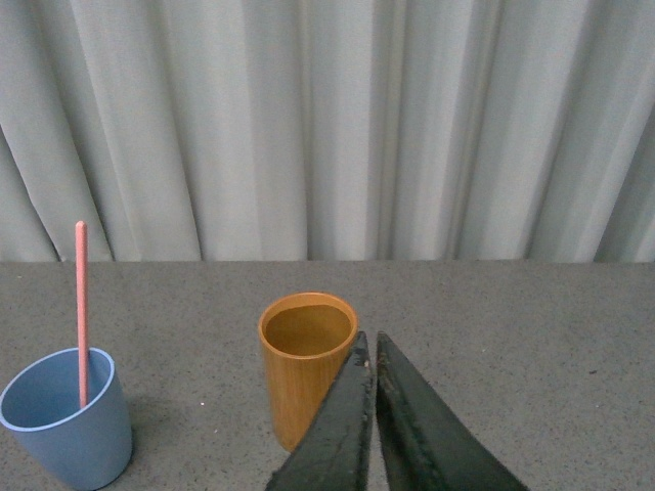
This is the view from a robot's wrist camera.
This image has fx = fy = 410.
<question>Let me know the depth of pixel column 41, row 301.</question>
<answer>563 millimetres</answer>
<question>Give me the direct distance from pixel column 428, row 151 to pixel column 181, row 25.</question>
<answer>369 millimetres</answer>
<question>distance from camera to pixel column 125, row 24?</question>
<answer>475 millimetres</answer>
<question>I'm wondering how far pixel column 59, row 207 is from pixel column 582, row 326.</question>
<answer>735 millimetres</answer>
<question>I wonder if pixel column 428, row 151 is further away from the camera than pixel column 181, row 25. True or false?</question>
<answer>true</answer>
